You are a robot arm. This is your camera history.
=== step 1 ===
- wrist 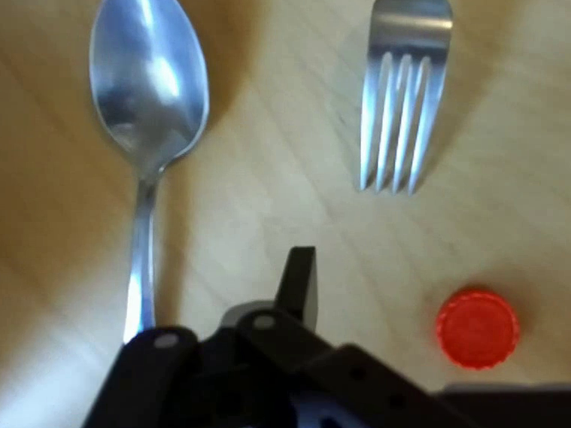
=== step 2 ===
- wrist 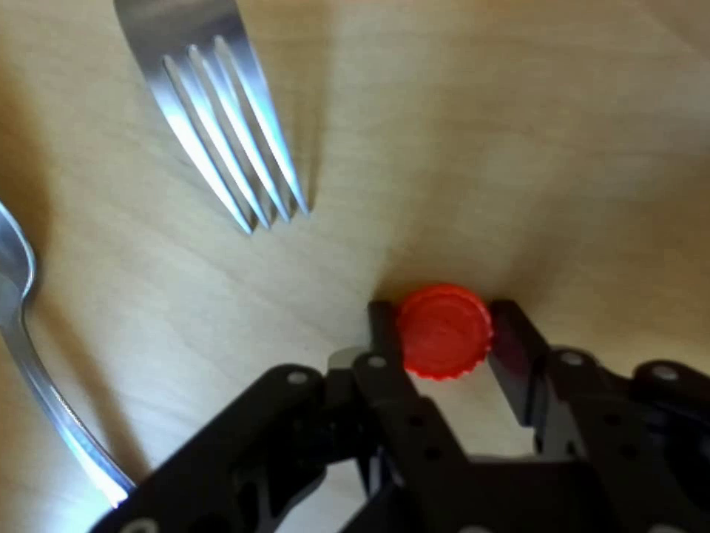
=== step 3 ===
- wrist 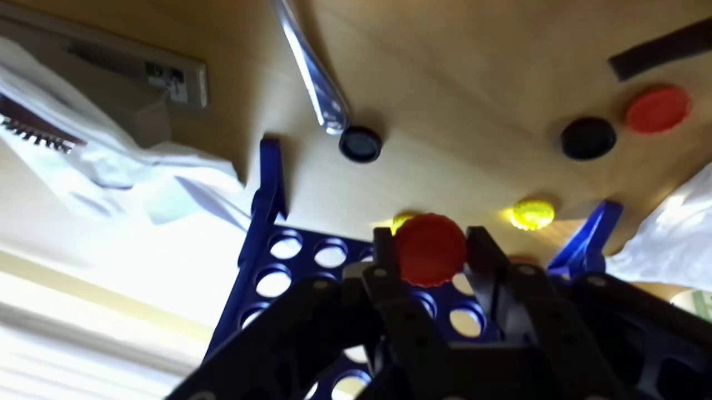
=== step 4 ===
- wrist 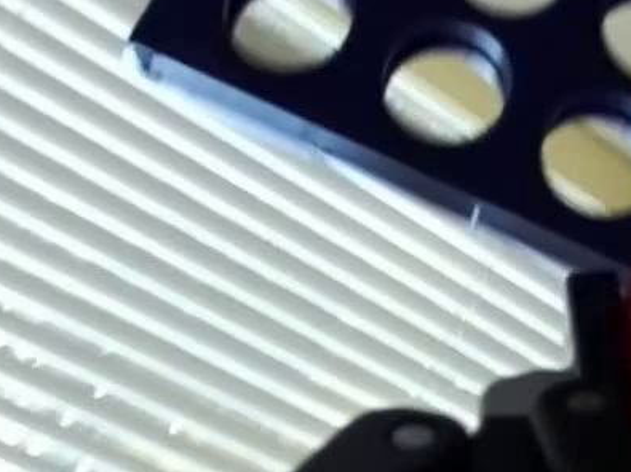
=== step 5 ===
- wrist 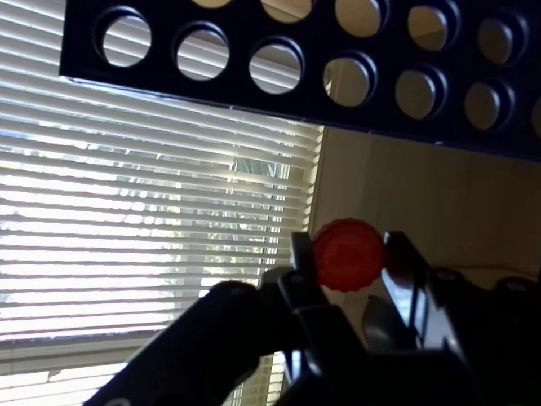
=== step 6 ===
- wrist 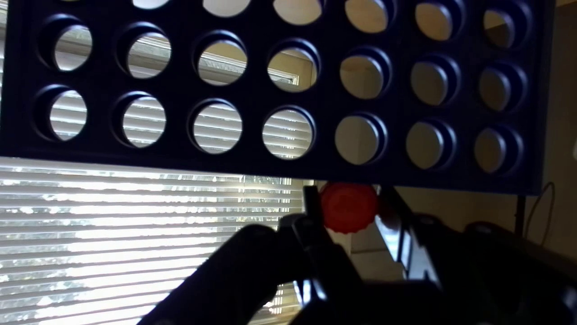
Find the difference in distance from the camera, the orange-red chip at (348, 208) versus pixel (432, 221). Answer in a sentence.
Measured from the camera, the orange-red chip at (348, 208) sits behind pixel (432, 221) by 0.027 meters.
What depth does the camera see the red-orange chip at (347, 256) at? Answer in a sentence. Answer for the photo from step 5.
From where the picture was taken, the red-orange chip at (347, 256) is about 0.152 meters away.
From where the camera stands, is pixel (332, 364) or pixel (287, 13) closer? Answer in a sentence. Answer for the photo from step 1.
Of pixel (287, 13) and pixel (332, 364), the one nearer the lens is pixel (332, 364).
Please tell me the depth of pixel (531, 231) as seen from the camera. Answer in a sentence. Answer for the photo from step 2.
The estimated depth of pixel (531, 231) from the camera is 0.163 meters.
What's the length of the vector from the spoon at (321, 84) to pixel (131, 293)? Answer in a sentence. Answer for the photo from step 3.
Going straight from the spoon at (321, 84) to pixel (131, 293) covers 0.546 meters.
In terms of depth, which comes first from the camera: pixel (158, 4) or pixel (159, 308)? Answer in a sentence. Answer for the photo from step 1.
Pixel (158, 4) and pixel (159, 308) differ in depth, and the closer of them is pixel (158, 4).
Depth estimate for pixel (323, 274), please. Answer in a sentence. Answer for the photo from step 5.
The distance from the camera to pixel (323, 274) is 0.152 meters.
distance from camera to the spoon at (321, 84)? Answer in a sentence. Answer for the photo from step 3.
The depth of the spoon at (321, 84) is 0.265 meters.
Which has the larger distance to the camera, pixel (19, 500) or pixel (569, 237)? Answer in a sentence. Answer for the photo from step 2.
Between pixel (19, 500) and pixel (569, 237), the greater distance from the camera belongs to pixel (19, 500).
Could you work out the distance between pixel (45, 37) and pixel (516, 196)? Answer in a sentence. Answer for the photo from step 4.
The distance from pixel (45, 37) to pixel (516, 196) is 0.531 meters.
